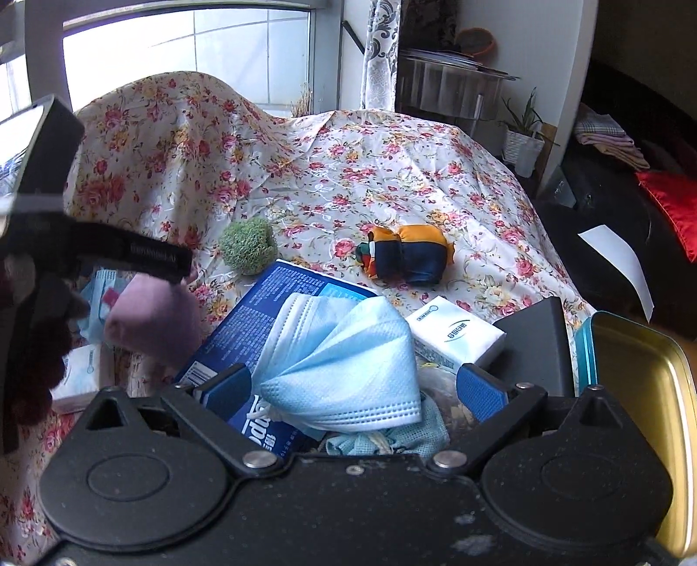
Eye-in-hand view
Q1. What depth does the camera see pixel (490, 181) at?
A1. 48.9 cm.

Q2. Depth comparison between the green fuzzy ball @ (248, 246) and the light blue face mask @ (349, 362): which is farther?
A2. The green fuzzy ball.

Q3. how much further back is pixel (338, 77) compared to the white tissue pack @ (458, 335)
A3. 85.0 cm.

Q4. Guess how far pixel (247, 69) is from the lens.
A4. 109.3 cm.

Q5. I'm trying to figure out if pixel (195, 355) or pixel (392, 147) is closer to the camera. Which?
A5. Pixel (195, 355).

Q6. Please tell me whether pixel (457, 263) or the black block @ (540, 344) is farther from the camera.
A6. Pixel (457, 263).

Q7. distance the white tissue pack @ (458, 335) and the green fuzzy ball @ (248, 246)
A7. 19.5 cm.

